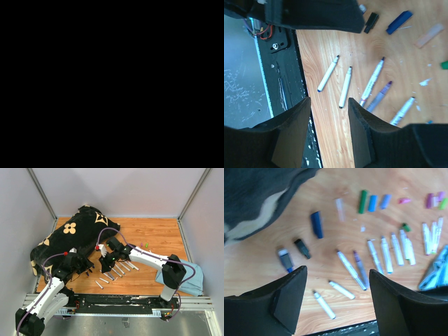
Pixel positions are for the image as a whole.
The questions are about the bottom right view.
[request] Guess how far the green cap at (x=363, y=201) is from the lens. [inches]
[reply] Roughly 9.8in
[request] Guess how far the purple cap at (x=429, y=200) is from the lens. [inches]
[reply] Roughly 15.3in
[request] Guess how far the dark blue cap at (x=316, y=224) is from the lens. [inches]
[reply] Roughly 8.2in
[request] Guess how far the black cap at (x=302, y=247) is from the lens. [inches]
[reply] Roughly 8.0in
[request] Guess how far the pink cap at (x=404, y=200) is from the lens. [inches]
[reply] Roughly 12.7in
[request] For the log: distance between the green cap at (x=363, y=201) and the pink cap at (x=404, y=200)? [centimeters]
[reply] Roughly 13.8cm
